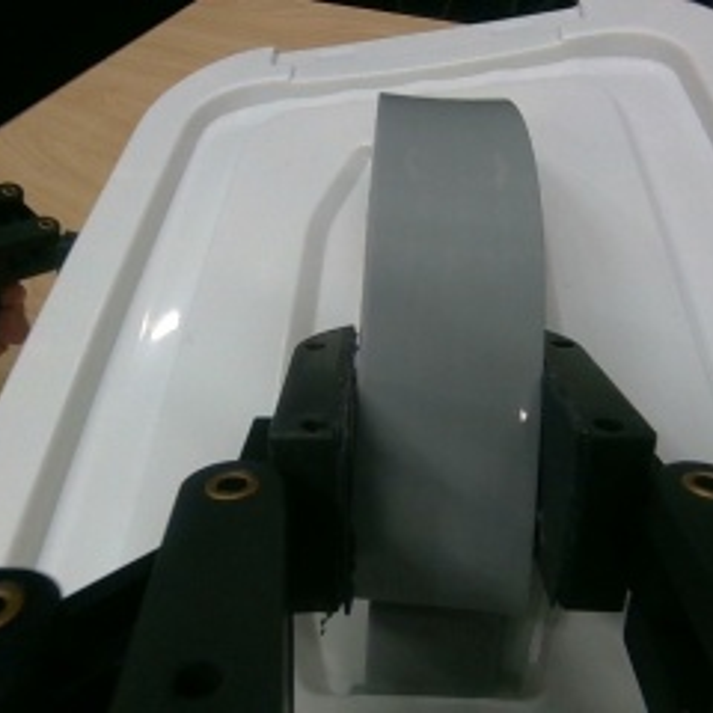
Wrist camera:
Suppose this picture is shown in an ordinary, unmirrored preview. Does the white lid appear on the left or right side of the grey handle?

Right.

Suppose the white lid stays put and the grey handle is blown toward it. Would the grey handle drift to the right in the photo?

Yes.

